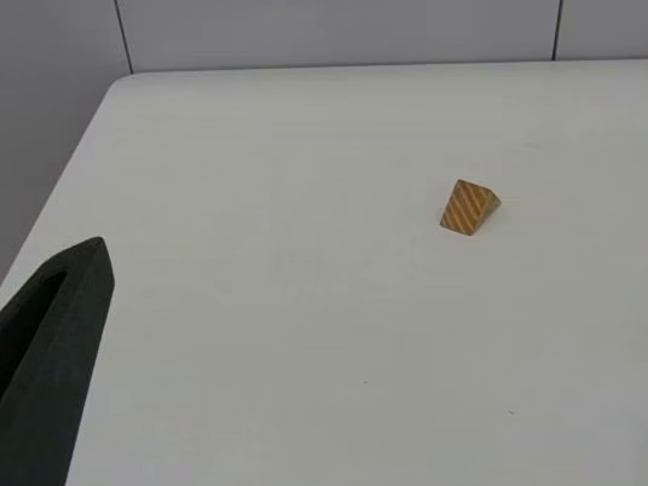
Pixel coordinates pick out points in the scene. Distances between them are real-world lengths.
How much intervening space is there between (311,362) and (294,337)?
0.023 m

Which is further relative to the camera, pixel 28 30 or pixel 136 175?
pixel 28 30

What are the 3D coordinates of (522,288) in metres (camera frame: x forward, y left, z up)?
(0.482, -0.125, -0.029)

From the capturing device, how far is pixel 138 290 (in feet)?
1.644

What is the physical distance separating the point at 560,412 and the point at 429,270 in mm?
135

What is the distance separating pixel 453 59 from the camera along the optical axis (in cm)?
74.3

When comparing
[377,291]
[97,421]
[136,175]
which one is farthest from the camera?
[136,175]

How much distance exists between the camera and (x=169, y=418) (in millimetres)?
415

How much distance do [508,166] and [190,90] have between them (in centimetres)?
29.9

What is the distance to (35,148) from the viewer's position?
2.695 ft

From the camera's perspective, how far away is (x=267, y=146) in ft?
2.084

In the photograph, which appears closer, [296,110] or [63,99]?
[296,110]

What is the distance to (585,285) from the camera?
1.579ft

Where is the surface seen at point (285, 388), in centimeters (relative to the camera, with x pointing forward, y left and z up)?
(42.7, 2.0, -8.1)

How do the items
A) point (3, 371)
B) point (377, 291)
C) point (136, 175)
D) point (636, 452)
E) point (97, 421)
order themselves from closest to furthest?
point (3, 371), point (636, 452), point (97, 421), point (377, 291), point (136, 175)

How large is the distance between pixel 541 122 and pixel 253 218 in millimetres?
259

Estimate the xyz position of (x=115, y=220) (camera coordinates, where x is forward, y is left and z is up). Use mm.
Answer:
(564, 147, 15)

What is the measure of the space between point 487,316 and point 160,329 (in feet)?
0.647

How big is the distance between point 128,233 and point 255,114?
0.594 feet

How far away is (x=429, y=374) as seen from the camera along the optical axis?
430 mm

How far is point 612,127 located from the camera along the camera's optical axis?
0.635 metres

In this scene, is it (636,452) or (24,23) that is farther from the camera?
(24,23)

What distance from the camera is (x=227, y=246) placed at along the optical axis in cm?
53.2
